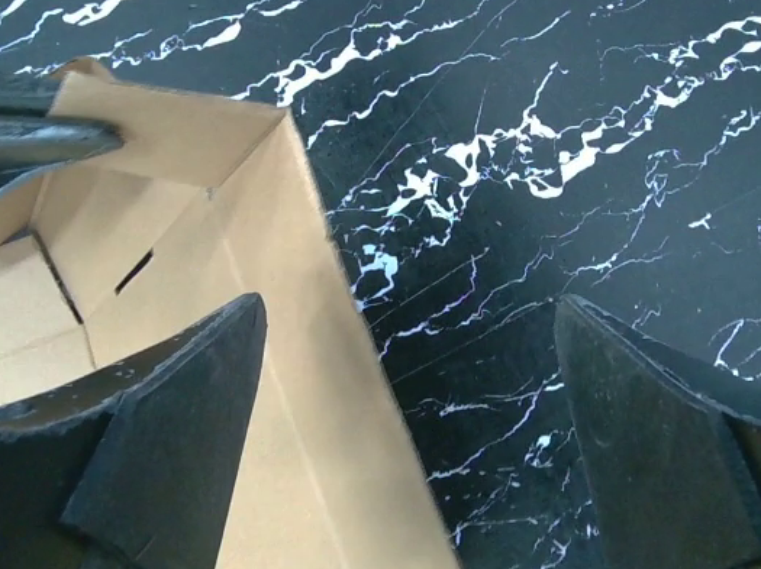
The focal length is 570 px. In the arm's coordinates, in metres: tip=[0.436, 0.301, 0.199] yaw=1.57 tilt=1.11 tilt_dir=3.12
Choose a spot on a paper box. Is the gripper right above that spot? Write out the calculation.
Paper box: pixel (152, 232)
Spot straight below the gripper: (399, 339)
Gap right in the image ≈ -0.104 m
Gap up in the image ≈ 0.039 m
Image right, in the arm's axes = (cos(yaw), sin(yaw)) = (cos(1.57), sin(1.57)) = (0.001, 1.000)
Image up, in the arm's axes = (-sin(yaw), cos(yaw)) = (-1.000, 0.001)
Move = gap right · image right + gap up · image up = -0.104 · (0.001, 1.000) + 0.039 · (-1.000, 0.001) = (-0.039, -0.104) m
Goal = tip + move = (0.436, 0.301) + (-0.039, -0.104) = (0.397, 0.197) m
Distance to move = √((-0.039)² + (-0.104)²) = 0.111 m
Lined up (within 0.02 m)? 0.111 ≥ 0.02, so no
